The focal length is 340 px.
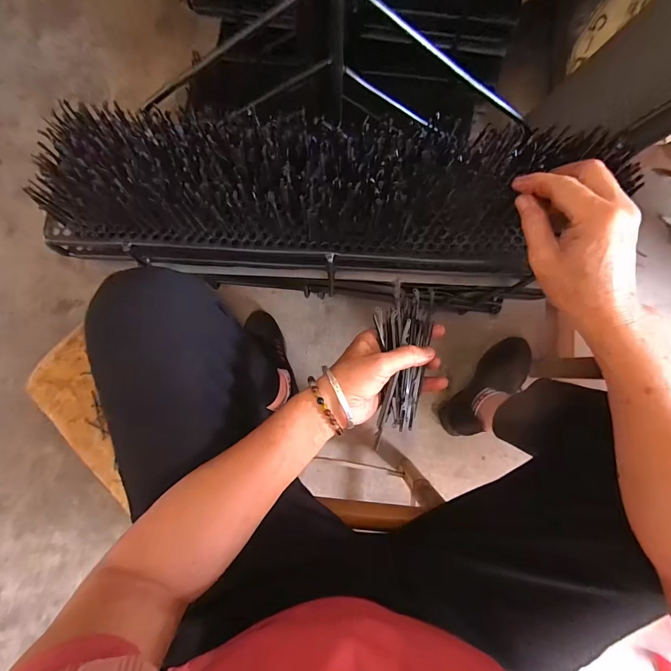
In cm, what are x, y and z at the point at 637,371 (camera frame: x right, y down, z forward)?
(21.5, 2.6, 24.5)

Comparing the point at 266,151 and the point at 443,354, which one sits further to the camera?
the point at 443,354

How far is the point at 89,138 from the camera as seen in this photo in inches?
13.28

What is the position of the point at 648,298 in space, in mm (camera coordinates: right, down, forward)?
(692, -81, 760)

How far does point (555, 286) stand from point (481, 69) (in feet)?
2.35

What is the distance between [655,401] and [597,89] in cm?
42.8

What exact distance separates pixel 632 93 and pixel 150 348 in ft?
2.00

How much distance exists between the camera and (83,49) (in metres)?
0.87

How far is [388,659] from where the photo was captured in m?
0.22

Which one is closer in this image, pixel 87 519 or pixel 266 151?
pixel 266 151

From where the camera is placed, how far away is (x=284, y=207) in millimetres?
346

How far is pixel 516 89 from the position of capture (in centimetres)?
94.9

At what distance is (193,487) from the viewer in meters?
0.30

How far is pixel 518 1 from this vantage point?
0.62 m

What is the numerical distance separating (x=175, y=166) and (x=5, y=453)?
2.788ft

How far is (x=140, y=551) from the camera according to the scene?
0.28 m

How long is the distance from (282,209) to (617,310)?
0.29 m

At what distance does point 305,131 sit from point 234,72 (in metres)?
0.59

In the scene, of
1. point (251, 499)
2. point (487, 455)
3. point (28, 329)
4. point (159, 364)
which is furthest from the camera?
point (28, 329)

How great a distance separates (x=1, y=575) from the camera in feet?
2.42

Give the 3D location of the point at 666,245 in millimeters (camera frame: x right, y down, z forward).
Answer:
(781, -212, 813)

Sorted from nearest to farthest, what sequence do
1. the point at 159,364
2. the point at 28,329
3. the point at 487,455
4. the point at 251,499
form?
the point at 251,499 < the point at 159,364 < the point at 487,455 < the point at 28,329

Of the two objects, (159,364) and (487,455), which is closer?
(159,364)
